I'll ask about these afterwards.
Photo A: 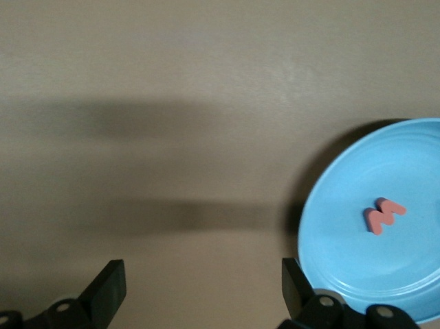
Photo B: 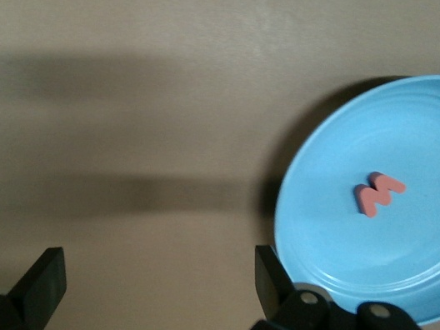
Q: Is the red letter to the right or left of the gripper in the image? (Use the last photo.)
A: right
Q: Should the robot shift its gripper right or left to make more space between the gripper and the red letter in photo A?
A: left
